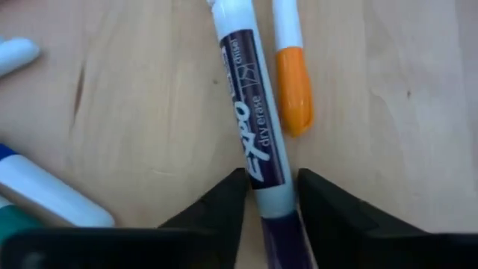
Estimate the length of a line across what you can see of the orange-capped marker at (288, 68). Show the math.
Actual size ~ 1.2 cm
Endpoints: (276, 69), (306, 67)
Size in the image = sqrt((306 - 276)**2 + (69 - 67)**2) = 30 px
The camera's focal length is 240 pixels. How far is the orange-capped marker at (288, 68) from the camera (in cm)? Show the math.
Distance = focal length * actual size / size in the image = 240 * 1.2 / 30 = 9.6 cm
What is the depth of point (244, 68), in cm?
8.4
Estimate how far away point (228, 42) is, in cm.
8.5
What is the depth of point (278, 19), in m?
0.093
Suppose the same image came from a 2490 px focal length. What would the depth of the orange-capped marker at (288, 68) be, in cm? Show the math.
Distance = focal length * actual size / size in the image = 2490 * 1.2 / 30 = 99.6 cm
